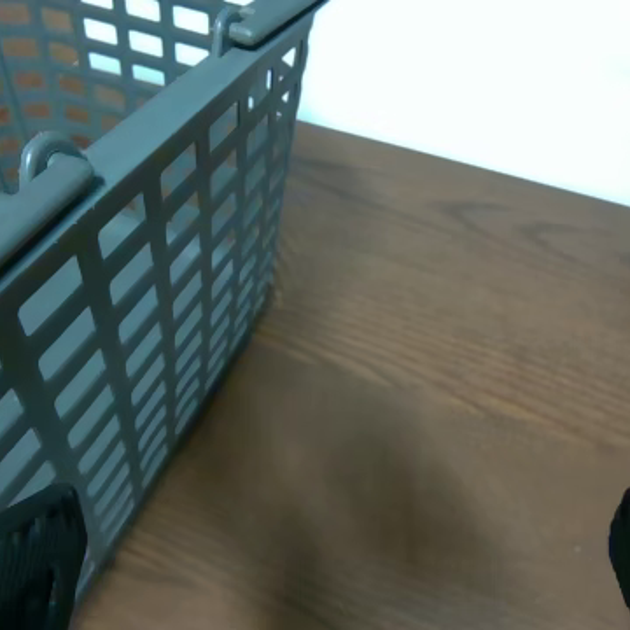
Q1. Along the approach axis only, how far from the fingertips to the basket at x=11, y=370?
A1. 6.4 centimetres

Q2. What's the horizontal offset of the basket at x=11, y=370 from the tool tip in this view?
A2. 9.3 centimetres to the left

